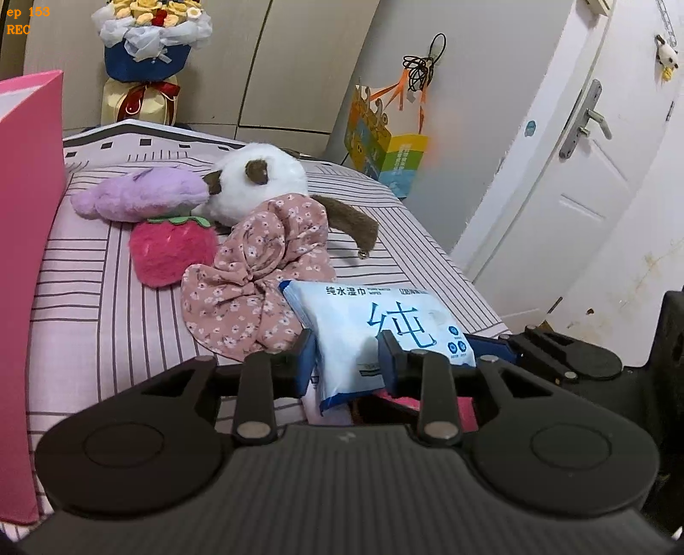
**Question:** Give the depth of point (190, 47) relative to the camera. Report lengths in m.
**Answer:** 0.512 meters

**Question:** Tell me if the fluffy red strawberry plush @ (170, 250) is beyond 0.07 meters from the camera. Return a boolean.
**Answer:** True

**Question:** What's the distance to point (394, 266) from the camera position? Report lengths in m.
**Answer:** 0.302 meters

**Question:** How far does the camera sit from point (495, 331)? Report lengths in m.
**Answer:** 0.277 meters

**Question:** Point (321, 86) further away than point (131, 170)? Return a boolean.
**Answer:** True

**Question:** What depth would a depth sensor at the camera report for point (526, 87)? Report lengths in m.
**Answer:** 0.486 meters

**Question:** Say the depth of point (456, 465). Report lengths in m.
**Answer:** 0.048 meters

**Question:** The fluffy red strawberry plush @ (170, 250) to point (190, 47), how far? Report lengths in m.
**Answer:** 0.614 meters

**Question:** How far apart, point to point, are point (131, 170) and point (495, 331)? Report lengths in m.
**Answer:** 0.400 meters

